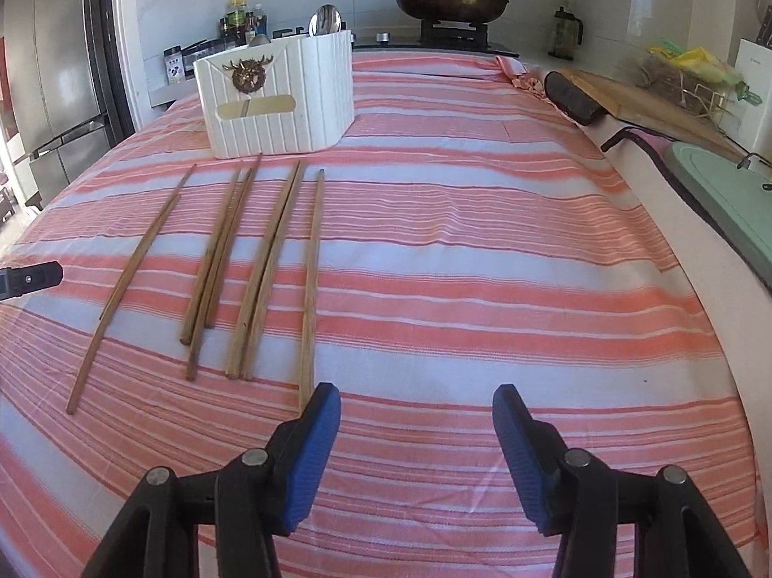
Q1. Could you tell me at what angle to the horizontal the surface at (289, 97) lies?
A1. 89 deg

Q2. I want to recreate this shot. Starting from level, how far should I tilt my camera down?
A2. 46 deg

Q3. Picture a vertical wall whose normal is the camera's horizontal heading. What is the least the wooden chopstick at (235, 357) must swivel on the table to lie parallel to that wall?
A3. 89 deg

